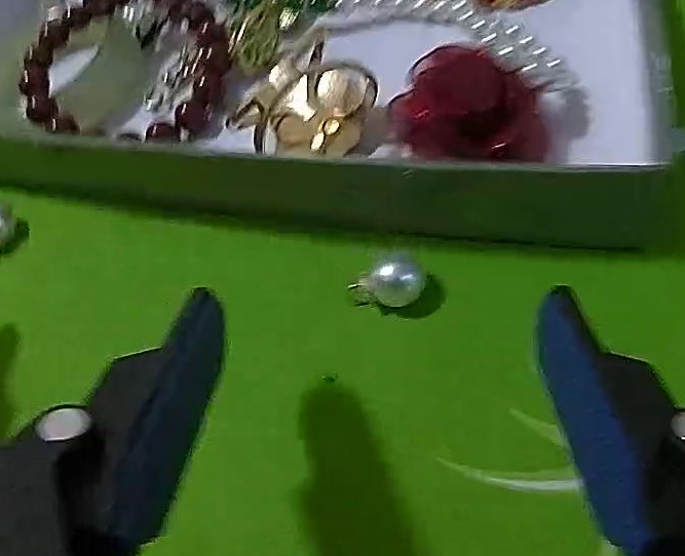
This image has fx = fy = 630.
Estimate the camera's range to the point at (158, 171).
The camera is 17.0 cm from the point at (158, 171).
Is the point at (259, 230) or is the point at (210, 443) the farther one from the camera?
That would be the point at (259, 230).
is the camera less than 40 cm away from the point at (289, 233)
Yes.
